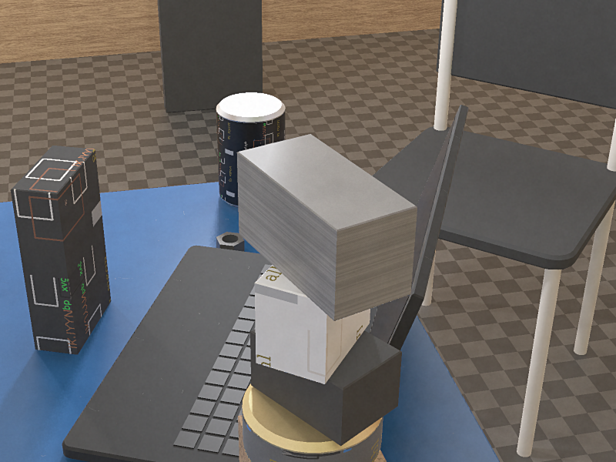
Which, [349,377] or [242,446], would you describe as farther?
[242,446]

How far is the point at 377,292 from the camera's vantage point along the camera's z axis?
507mm

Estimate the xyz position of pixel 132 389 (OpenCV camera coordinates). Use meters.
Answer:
(-0.142, 0.128, 0.805)

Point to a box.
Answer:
(62, 247)

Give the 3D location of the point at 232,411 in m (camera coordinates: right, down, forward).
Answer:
(-0.060, 0.142, 0.781)

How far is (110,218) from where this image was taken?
42.18 inches

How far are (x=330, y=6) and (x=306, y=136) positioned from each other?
3.536 meters

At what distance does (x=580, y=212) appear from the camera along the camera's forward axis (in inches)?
72.92

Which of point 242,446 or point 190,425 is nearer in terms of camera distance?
point 242,446

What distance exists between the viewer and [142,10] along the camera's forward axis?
3.802m

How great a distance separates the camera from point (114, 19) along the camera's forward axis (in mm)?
3791

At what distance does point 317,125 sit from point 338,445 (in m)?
2.771

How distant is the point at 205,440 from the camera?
752mm

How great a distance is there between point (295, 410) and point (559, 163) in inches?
61.27

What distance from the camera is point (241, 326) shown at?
0.881 m

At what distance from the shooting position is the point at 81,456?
74.6 cm

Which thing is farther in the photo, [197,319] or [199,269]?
[199,269]

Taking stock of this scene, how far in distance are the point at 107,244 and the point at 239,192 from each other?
0.498 meters
